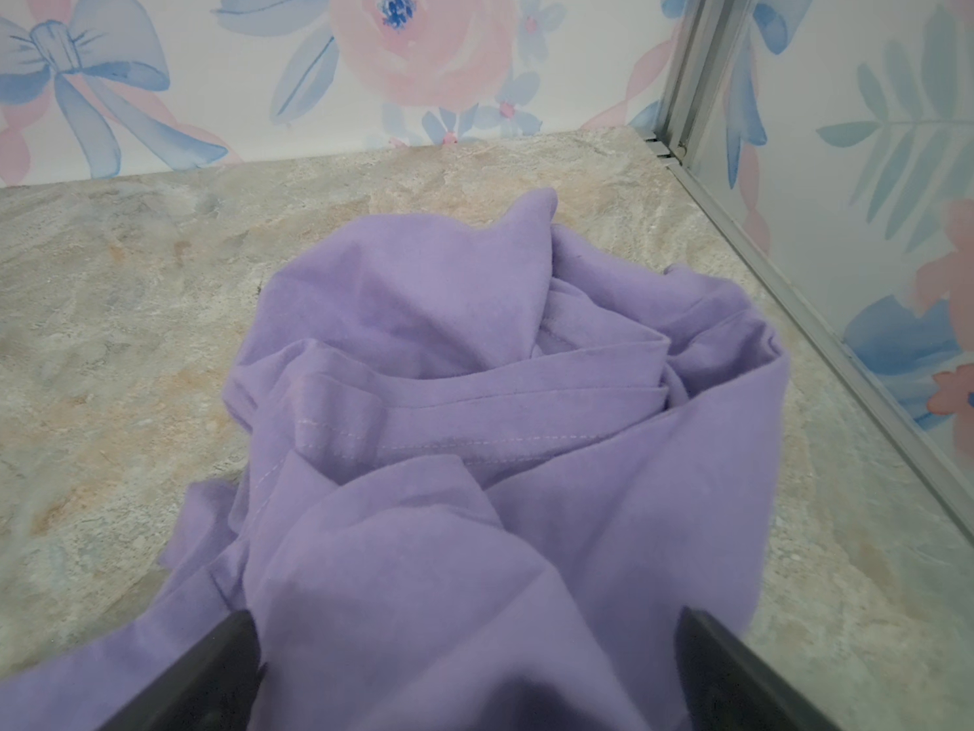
The along-axis distance from the fingertips to the lavender cloth at (508, 406) works out to 7 centimeters.
Relative to my fingers, the lavender cloth at (508, 406) is on my right.
